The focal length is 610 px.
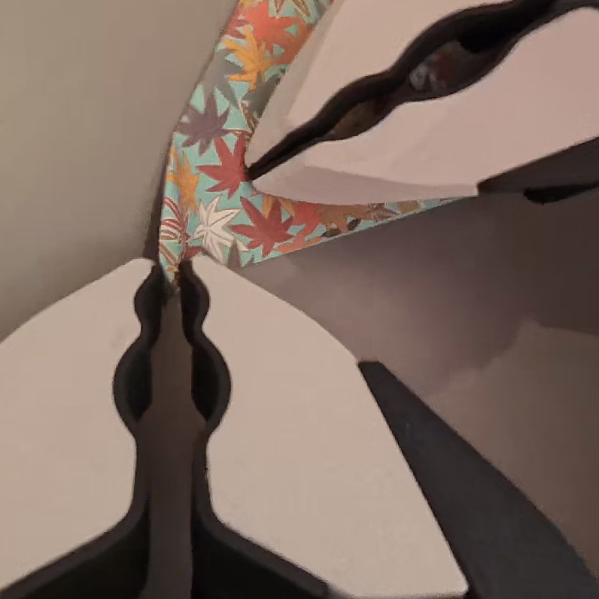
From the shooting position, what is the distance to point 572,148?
0.470 ft

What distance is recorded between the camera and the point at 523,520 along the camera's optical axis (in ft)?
0.25

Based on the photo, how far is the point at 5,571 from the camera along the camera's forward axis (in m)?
0.06

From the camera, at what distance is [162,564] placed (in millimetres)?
143

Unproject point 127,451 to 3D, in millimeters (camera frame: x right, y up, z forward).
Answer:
(-23, -20, 76)

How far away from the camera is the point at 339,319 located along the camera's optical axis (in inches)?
7.17

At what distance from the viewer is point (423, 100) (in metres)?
0.15

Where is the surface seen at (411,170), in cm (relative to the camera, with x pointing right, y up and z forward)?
(2.4, 3.0, 15.0)

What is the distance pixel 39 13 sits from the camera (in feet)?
0.48

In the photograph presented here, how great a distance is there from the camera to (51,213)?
14.1cm

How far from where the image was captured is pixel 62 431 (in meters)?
0.08
